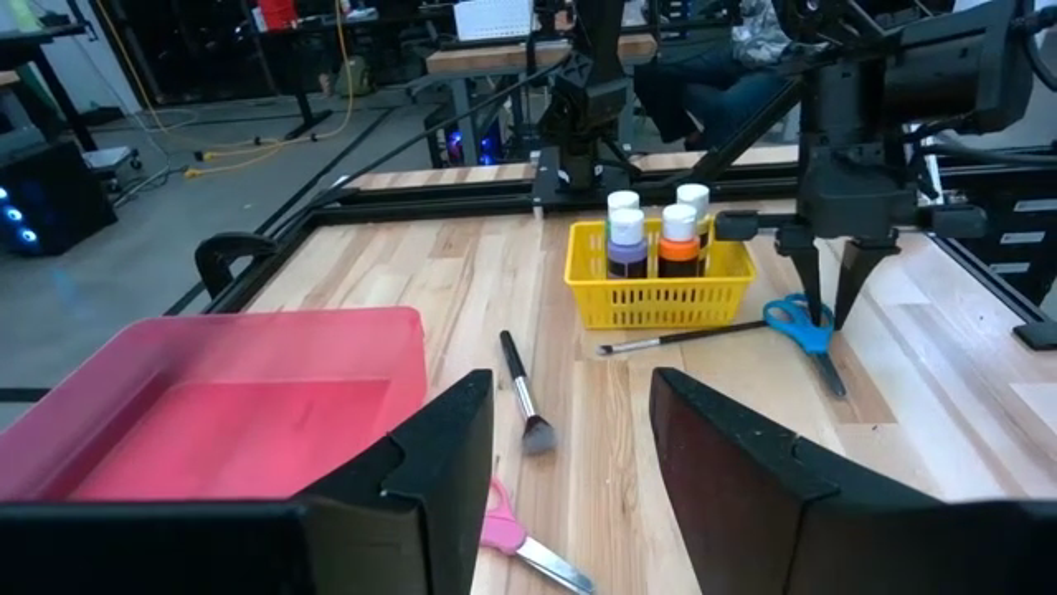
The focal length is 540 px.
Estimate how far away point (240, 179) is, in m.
3.578
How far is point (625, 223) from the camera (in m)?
0.429
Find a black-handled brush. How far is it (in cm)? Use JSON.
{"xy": [537, 438], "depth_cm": 36.5}
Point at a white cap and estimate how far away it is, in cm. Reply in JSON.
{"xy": [625, 220], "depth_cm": 42.9}
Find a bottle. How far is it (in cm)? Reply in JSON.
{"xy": [681, 245], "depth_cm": 43.8}
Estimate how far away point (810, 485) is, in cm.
6.1
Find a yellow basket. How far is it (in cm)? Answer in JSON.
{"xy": [651, 303], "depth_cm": 44.9}
